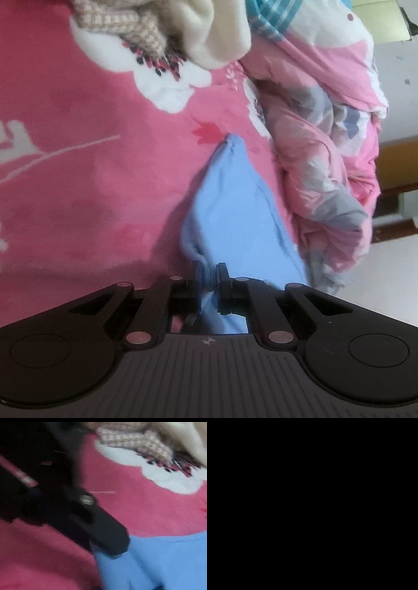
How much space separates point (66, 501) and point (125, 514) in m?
0.148

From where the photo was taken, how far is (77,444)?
71mm

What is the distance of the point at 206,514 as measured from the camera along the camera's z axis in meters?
0.264

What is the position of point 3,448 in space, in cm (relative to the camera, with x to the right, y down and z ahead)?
(-3.7, -2.2, 7.2)

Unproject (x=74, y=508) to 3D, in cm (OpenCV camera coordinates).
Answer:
(-1.3, 0.1, 9.5)

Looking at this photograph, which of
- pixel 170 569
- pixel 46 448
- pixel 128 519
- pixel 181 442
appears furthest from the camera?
pixel 181 442

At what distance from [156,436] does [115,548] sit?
0.278 m

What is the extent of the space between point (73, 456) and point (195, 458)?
0.340 metres

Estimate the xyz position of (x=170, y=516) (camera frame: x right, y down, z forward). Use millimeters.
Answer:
(80, 12, 244)

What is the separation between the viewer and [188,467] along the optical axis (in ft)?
1.132

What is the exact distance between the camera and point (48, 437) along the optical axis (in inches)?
2.51

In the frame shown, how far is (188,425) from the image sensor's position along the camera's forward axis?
0.306 metres

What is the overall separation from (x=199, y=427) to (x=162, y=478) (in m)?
0.114

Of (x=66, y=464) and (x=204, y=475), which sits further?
(x=204, y=475)

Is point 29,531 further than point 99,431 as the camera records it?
No

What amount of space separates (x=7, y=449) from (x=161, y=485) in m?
0.246

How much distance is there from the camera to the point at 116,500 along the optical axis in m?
0.247

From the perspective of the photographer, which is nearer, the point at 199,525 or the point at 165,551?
the point at 165,551

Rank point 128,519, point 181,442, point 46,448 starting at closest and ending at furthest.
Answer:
point 46,448, point 128,519, point 181,442

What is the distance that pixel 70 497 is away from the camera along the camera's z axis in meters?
0.088

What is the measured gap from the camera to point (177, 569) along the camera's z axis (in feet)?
0.588

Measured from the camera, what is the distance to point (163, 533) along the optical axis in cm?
22.0
